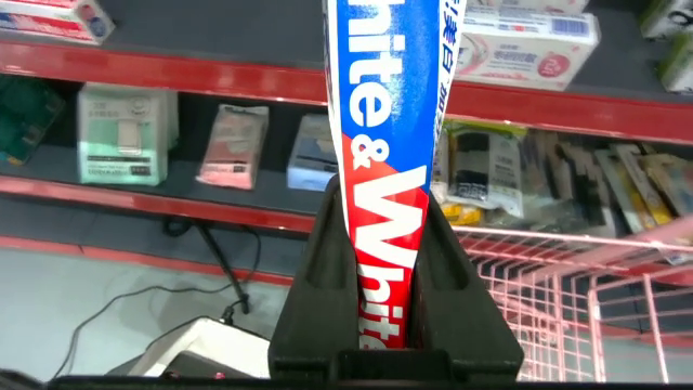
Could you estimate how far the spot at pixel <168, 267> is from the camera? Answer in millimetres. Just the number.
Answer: 1163
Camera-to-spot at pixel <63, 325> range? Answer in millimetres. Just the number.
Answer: 1189
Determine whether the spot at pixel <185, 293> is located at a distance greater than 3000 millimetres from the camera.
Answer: no
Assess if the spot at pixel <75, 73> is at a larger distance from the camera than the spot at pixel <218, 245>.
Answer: no
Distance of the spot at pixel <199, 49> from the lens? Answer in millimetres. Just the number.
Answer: 400
